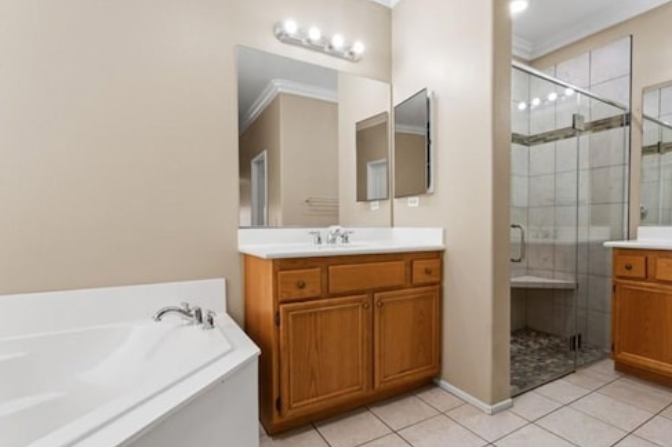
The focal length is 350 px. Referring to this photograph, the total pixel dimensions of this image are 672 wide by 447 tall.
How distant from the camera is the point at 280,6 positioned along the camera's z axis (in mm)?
2208

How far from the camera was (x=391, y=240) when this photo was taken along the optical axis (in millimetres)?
2476

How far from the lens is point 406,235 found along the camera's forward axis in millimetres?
2376

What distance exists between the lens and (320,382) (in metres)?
1.71

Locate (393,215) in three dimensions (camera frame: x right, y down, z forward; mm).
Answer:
(430, -52, 2495)

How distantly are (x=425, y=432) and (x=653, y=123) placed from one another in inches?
102

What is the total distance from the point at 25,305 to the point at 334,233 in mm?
1495

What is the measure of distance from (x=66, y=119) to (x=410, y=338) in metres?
1.98

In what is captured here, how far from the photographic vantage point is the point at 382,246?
208 centimetres

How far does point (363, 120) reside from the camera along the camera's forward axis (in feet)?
8.04

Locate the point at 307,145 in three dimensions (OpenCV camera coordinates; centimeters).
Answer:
(-17, -49, 230)

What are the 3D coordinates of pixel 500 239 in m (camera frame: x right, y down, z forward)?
(0.88, 0.08, 1.79)

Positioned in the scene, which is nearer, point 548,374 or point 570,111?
point 548,374

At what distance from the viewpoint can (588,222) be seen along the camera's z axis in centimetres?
257

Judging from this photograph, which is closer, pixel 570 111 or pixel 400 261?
pixel 400 261

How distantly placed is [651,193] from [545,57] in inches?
61.5

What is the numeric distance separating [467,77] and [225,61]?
4.38 feet

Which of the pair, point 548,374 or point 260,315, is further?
point 548,374

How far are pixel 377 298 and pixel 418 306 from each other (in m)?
0.30

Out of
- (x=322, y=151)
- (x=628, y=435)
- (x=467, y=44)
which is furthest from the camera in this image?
(x=322, y=151)

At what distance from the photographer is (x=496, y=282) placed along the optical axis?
1.77 metres

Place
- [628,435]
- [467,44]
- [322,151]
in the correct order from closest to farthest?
[628,435], [467,44], [322,151]

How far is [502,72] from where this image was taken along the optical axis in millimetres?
1785
